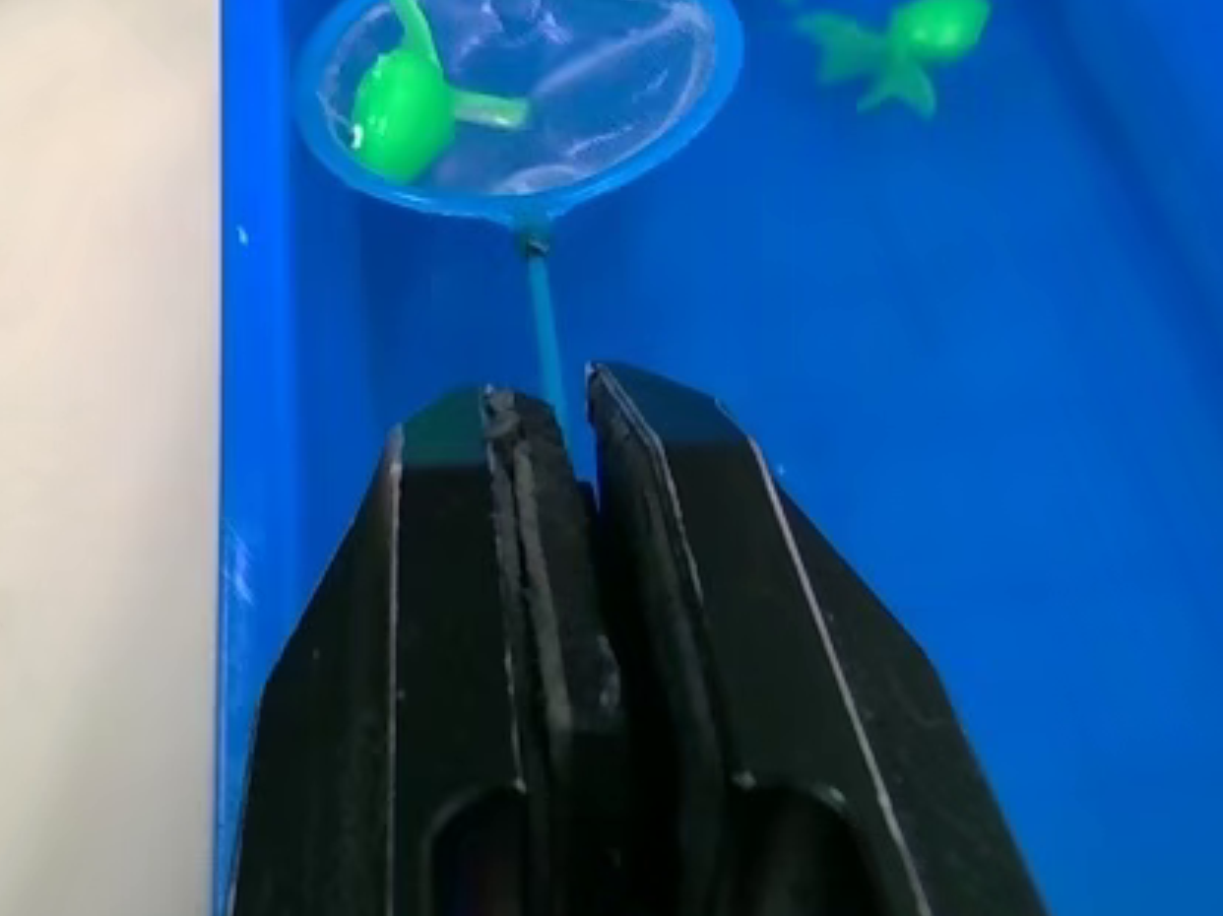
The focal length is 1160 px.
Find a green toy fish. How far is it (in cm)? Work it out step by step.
Pixel: (934, 31)
Edge pixels: (820, 75), (973, 45)
Apparent size = √((973 - 820)² + (75 - 45)²) = 156 px
Real size ≈ 3.2 cm
Distance = focal length · real size / apparent size = 1160 · 3.2 / 156 = 23.8 cm
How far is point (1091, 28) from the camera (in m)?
0.24
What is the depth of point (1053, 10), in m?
0.25
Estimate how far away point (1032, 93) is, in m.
0.24
